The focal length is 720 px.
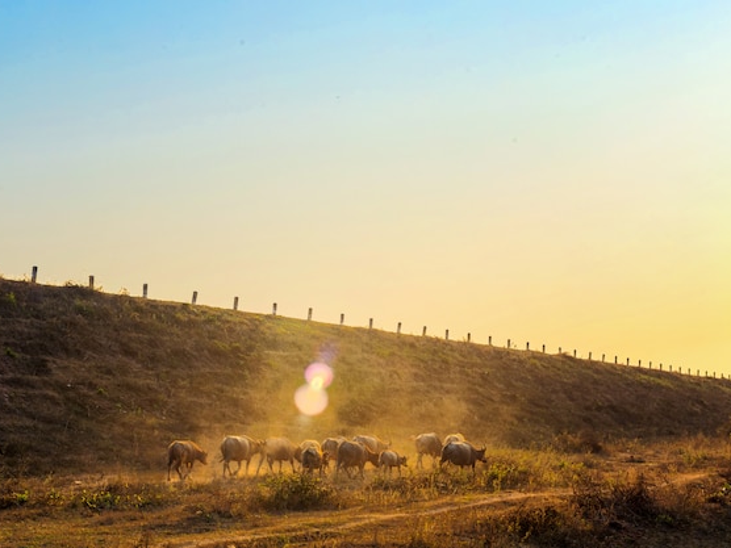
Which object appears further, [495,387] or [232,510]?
[495,387]

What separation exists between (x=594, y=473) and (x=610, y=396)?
39.3m

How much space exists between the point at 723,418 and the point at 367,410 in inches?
1712

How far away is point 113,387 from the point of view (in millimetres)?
37299

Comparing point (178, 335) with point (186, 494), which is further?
point (178, 335)

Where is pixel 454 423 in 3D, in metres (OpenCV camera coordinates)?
(5.93, 10.03, 48.61)

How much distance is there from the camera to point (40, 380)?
35214mm

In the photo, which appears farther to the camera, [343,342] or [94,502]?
[343,342]

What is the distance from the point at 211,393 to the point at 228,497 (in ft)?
67.2

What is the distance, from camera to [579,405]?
61179 millimetres

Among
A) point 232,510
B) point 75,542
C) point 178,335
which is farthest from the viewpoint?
point 178,335

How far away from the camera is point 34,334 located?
3939 cm

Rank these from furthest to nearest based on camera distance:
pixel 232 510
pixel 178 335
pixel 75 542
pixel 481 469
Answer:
pixel 178 335 > pixel 481 469 > pixel 232 510 > pixel 75 542

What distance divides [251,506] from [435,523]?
5.47m

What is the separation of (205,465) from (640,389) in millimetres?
55436

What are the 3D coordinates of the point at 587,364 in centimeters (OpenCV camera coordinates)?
(2384, 978, 7851)

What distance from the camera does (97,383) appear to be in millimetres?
37067

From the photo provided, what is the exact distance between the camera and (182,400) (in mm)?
39012

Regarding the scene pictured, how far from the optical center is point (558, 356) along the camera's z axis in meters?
79.3

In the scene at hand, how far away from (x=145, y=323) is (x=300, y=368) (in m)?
10.7

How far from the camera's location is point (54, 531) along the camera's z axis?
16714mm

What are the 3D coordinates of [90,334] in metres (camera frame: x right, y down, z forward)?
(-15.96, 3.51, 41.72)

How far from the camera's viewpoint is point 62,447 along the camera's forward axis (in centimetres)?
3049
